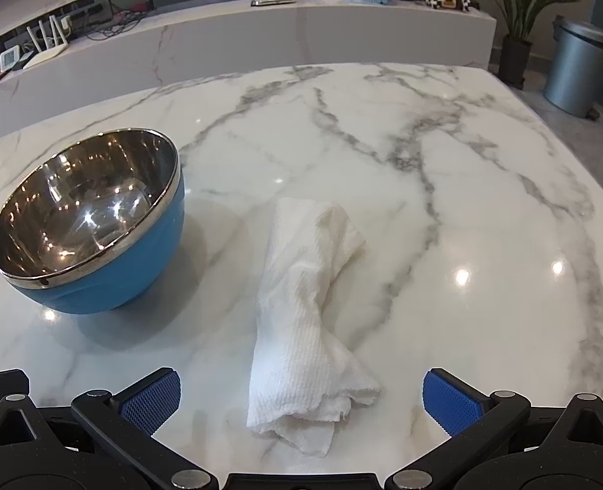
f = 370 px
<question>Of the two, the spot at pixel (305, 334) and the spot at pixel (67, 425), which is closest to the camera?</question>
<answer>spot at pixel (67, 425)</answer>
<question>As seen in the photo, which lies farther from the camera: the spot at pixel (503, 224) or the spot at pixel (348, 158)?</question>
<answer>spot at pixel (348, 158)</answer>
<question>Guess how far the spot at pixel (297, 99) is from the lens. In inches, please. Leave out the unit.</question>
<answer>15.5</answer>
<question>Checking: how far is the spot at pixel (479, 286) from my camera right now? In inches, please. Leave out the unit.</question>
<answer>8.7</answer>
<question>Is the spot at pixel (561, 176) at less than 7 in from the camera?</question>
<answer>No</answer>
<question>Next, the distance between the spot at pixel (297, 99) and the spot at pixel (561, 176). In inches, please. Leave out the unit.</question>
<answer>11.3</answer>
